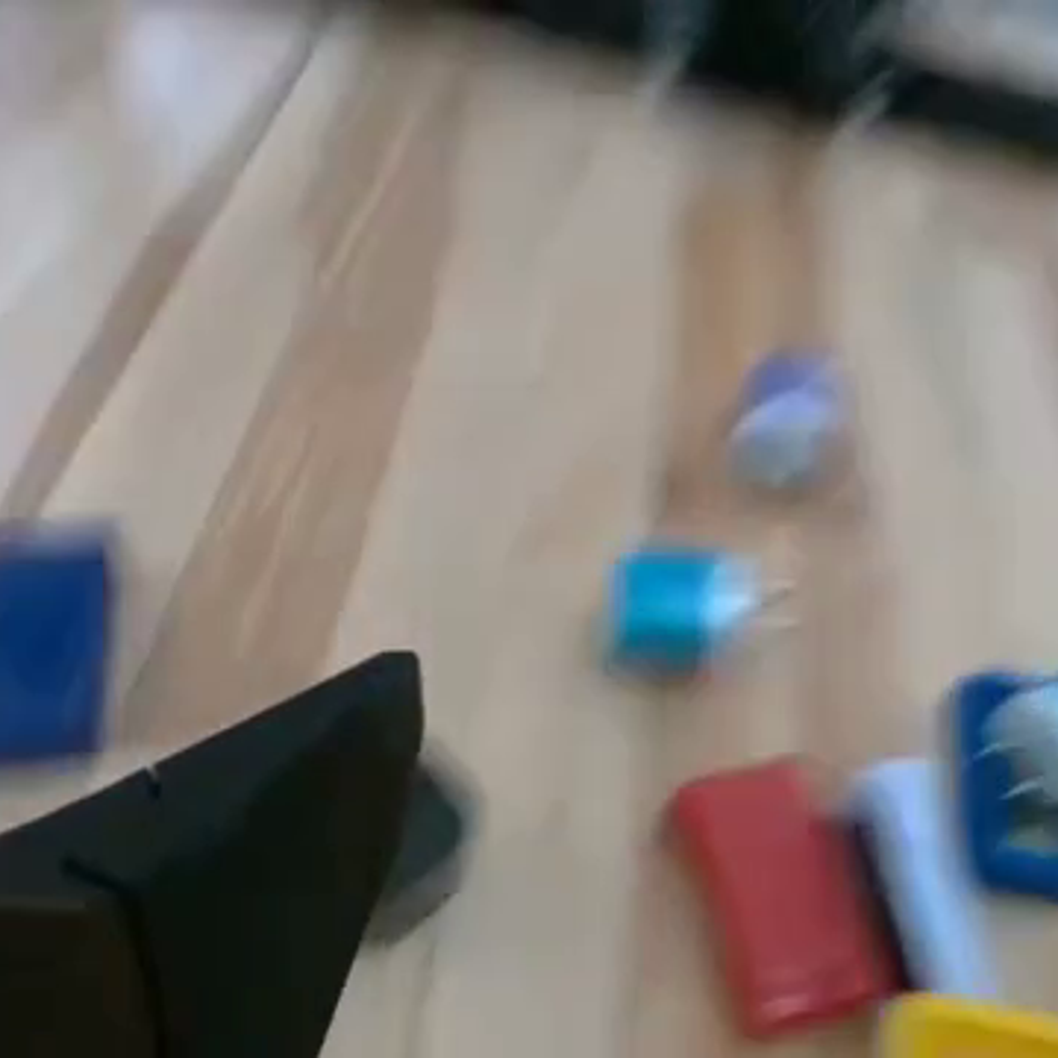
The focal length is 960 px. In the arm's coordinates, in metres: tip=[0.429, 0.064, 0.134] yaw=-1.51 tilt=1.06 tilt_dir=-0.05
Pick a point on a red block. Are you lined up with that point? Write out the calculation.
Red block: pixel (771, 886)
Going straight down, the gripper lands at: (583, 1011)
Gap right in the picture ≈ 0.043 m
Gap up in the picture ≈ 0.026 m
Picture right, in the arm's axes = (cos(yaw), sin(yaw)) = (cos(-1.51), sin(-1.51)) = (0.061, -0.998)
Picture up, in the arm's axes = (-sin(yaw), cos(yaw)) = (0.998, 0.061)
Move = gap right * picture right + gap up * picture up = 0.043 * (0.061, -0.998) + 0.026 * (0.998, 0.061) = (0.029, -0.041) m
Goal = tip + move = (0.429, 0.064) + (0.029, -0.041) = (0.458, 0.023) m
Distance to move = sqrt(0.029^2 + (-0.041)^2) = 0.050 m
Lined up (within 0.02 m)? 0.050 >= 0.02, so no
